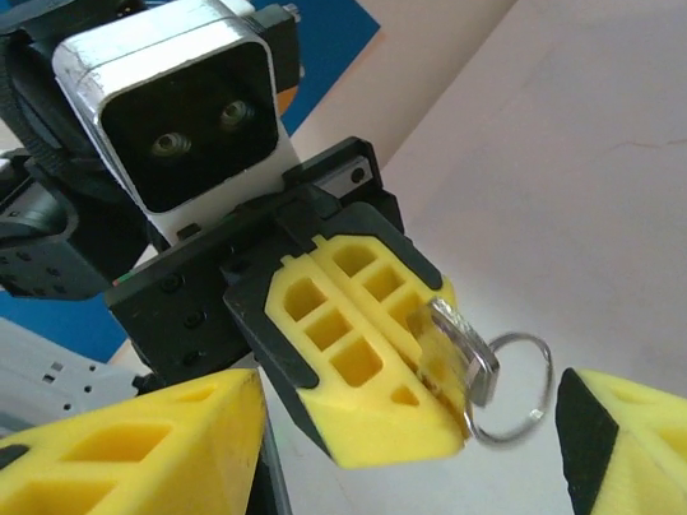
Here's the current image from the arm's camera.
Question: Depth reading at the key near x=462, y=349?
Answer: Roughly 3.6 inches from the viewpoint.

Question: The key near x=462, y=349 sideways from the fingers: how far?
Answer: My estimate is 0.4 inches to the right.

